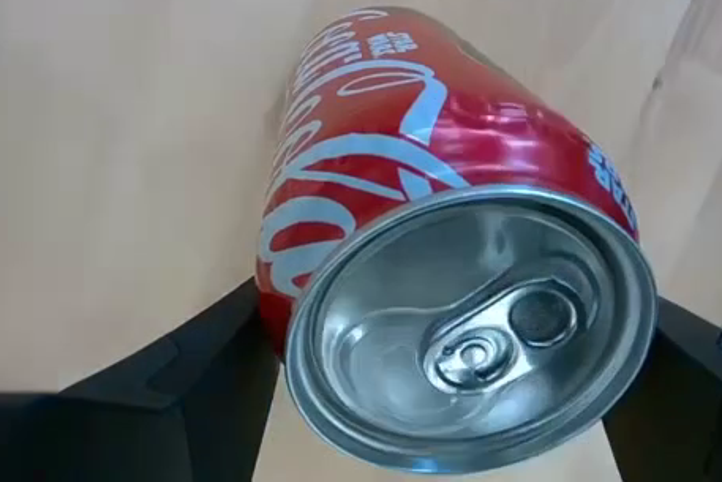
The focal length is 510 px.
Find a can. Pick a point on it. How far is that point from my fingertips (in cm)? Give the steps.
Where the fingertips would meet: at (413, 292), depth ~ 11.0 cm
Can: at (451, 259), depth ~ 7.0 cm
Forward = object depth - fingertip depth = 7.0 - 11.0 = -4.0 cm
Right of the fingertips ~ 0.1 cm
Down from the fingertips ~ -1.1 cm
Distance = sqrt(forward**2 + right**2 + down**2) = sqrt((-4.0)**2 + 0.1**2 + (-1.1)**2) = 4.1 cm
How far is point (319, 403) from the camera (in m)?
0.07
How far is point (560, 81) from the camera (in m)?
0.20
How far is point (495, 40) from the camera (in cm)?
19.6
